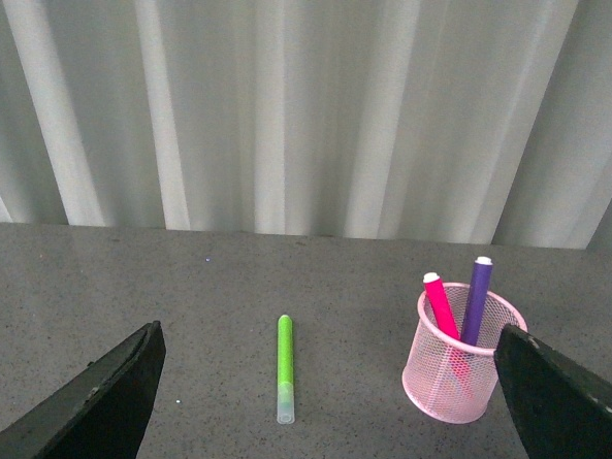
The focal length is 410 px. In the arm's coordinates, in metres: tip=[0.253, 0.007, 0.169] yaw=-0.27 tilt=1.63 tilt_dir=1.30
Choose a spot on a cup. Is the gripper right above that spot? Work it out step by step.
Cup: at (450, 375)
Where the gripper would land: below the picture
Gap right in the picture ~ 0.136 m
Gap up in the picture ~ 0.185 m
Picture right, in the arm's axes = (cos(yaw), sin(yaw)) = (cos(-0.27), sin(-0.27)) = (0.964, -0.267)
Picture up, in the arm's axes = (-sin(yaw), cos(yaw)) = (0.267, 0.964)
Move = gap right * picture right + gap up * picture up = 0.136 * (0.964, -0.267) + 0.185 * (0.267, 0.964) = (0.180, 0.142) m
Target = tip + move = (0.253, 0.007) + (0.180, 0.142) = (0.433, 0.149) m
Distance to move = sqrt(0.180**2 + 0.142**2) = 0.229 m
Lined up (within 0.02 m)? 0.229 >= 0.02, so no
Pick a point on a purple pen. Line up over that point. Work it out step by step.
Purple pen: at (482, 267)
Where the gripper would land: below the picture
Gap right in the picture ~ 0.147 m
Gap up in the picture ~ 0.203 m
Picture right, in the arm's axes = (cos(yaw), sin(yaw)) = (cos(-0.27), sin(-0.27)) = (0.964, -0.267)
Picture up, in the arm's axes = (-sin(yaw), cos(yaw)) = (0.267, 0.964)
Move = gap right * picture right + gap up * picture up = 0.147 * (0.964, -0.267) + 0.203 * (0.267, 0.964) = (0.196, 0.156) m
Target = tip + move = (0.253, 0.007) + (0.196, 0.156) = (0.449, 0.163) m
Distance to move = sqrt(0.196**2 + 0.156**2) = 0.251 m
Already lined up (within 0.02 m)? 0.251 >= 0.02, so no
